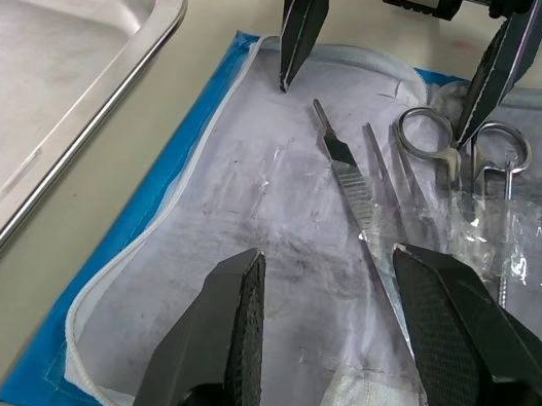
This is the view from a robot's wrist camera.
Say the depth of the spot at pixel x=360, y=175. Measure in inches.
5.7in
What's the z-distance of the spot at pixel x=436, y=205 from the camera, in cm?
13.7cm
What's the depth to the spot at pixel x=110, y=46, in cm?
19.9cm
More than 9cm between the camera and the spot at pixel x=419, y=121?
yes
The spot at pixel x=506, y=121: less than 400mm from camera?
yes
